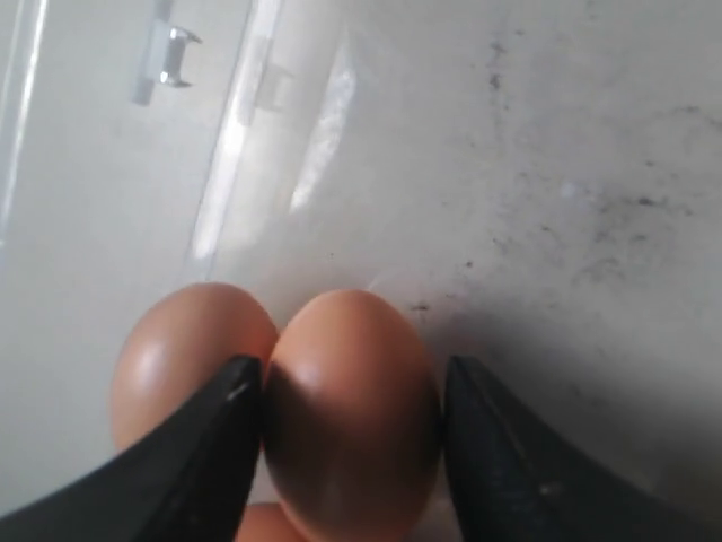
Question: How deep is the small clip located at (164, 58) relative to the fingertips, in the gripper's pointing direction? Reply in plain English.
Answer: The gripper's remaining advance to be level with the small clip located at (164, 58) is 3.7 inches.

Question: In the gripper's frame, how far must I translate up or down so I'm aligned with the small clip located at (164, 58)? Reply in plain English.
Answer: In the gripper's frame, the vertical correction needed to align with the small clip located at (164, 58) is 2.6 inches up.

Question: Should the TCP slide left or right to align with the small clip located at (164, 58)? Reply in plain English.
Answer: In this image, the small clip located at (164, 58) sits on the gripper's left.

